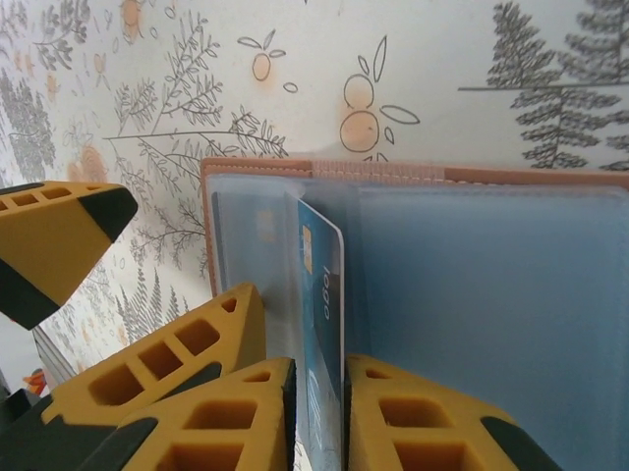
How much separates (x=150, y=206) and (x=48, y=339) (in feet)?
1.532

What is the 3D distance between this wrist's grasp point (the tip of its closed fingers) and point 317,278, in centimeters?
2.4

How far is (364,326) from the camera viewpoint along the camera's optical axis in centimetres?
11.0

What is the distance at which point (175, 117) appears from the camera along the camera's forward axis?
16.5cm

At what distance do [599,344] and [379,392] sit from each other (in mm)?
44

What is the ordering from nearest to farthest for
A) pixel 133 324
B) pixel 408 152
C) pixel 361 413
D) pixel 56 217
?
pixel 361 413 < pixel 408 152 < pixel 56 217 < pixel 133 324

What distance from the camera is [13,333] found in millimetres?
613

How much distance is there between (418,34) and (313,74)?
0.108ft

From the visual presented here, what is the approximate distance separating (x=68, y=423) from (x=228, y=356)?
36mm

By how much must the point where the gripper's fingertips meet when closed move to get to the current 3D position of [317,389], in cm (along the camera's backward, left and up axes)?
(-1.7, 0.0, -1.0)

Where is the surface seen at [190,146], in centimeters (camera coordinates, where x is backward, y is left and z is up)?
(-16.2, 5.3, 3.7)

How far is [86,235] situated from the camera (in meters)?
0.178

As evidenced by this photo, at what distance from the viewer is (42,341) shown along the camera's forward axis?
22.73 inches

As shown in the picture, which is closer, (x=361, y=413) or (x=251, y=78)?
(x=361, y=413)

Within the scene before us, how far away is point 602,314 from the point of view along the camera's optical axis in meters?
0.072

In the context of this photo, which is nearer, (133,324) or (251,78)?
(251,78)

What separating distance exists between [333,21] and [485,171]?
0.055m

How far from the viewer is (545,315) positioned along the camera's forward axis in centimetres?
7.8

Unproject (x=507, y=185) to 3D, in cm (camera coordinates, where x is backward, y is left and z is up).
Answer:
(-8.0, -4.0, 1.0)

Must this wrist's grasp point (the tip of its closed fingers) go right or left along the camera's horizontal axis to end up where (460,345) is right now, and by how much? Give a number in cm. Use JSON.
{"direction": "right", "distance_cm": 3.4}

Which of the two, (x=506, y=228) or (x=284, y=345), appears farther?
(x=284, y=345)

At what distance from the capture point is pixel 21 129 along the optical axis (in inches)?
13.78

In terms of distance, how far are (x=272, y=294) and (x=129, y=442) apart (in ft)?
0.266

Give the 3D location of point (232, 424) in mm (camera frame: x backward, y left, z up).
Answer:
(-73, 16, -36)

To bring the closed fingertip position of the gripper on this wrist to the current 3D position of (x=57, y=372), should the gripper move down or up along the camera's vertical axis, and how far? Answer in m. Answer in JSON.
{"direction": "down", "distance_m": 0.165}

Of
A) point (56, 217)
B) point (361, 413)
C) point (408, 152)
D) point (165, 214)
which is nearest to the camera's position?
point (361, 413)

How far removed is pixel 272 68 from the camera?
0.119 m
